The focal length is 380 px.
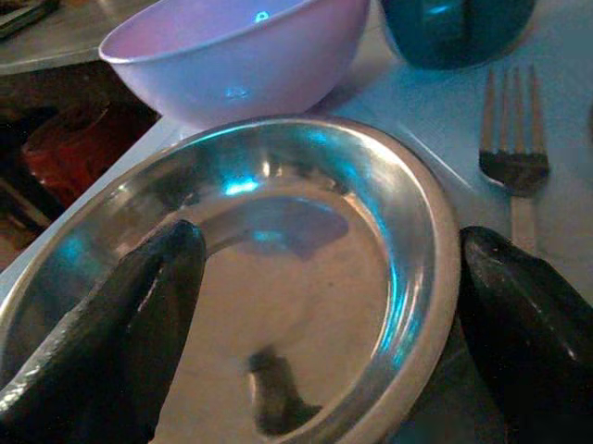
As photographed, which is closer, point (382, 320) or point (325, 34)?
point (382, 320)

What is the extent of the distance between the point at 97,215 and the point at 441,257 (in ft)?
0.456

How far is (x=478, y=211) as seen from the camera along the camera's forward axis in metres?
0.130

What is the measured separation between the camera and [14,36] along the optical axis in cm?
83.8

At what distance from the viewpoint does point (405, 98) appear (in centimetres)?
19.8

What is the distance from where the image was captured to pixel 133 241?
0.554 feet

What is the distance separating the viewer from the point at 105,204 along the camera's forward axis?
16.2cm

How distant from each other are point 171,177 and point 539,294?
15.1cm

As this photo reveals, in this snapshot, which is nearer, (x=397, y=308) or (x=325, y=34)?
(x=397, y=308)

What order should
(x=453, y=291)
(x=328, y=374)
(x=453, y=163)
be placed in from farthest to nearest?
(x=453, y=163) → (x=328, y=374) → (x=453, y=291)

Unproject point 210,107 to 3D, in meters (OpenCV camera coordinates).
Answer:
(-0.040, -0.052, 0.176)

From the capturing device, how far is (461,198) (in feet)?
0.448

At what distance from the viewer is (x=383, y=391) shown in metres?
0.076

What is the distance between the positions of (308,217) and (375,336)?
0.059 m

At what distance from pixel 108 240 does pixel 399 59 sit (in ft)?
0.615

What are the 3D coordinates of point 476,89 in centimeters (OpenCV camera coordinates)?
(8.8, -6.3, 18.1)

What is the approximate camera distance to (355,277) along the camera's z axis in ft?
0.424

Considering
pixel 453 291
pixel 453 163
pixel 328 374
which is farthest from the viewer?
pixel 453 163

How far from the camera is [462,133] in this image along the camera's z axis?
0.163 metres

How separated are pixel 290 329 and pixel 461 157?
9.7cm

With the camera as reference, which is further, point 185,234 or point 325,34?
point 325,34

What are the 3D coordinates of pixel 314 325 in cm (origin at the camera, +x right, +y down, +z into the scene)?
(0.6, 3.5, 12.2)

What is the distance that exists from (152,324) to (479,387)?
0.245 feet
